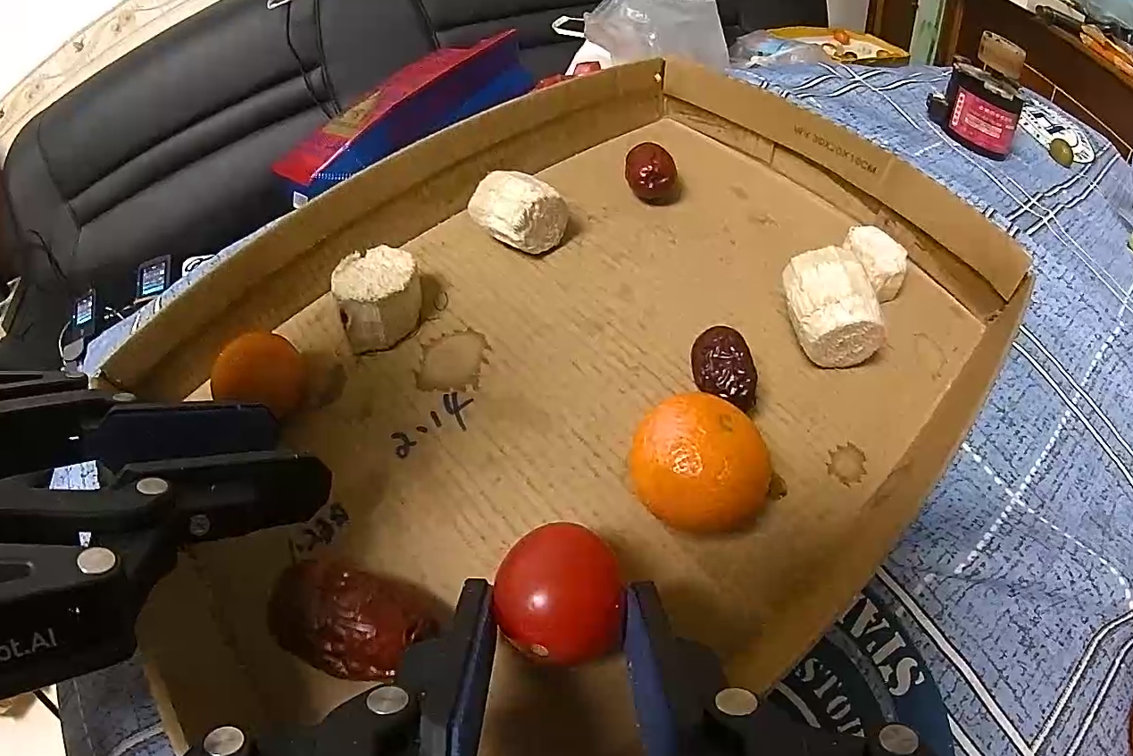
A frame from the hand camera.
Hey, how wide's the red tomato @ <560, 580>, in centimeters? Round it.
Around 3 centimeters.
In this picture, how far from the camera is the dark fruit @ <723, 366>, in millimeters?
Around 146 millimeters.
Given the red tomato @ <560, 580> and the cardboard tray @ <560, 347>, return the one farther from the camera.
The cardboard tray.
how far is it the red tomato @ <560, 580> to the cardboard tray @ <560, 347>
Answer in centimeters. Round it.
Around 9 centimeters.
